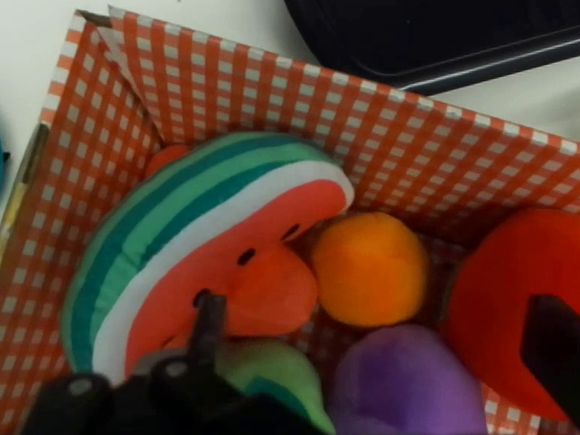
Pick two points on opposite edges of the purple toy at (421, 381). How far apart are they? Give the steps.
Actual span ≈ 5.8 cm
Edges: (332, 384), (477, 380)
Span in pixels = √((477 − 332)² + (384 − 380)²) = 145 px
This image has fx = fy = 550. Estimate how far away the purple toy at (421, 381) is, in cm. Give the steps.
Depth = focal length × actual span ÷ span in pixels = 550 × 5.8 ÷ 145 = 22.0 cm
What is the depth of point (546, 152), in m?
0.20
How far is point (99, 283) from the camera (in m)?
0.18
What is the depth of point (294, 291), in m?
0.23
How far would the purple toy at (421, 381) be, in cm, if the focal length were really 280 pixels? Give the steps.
Depth = focal length × actual span ÷ span in pixels = 280 × 5.8 ÷ 145 = 11.2 cm
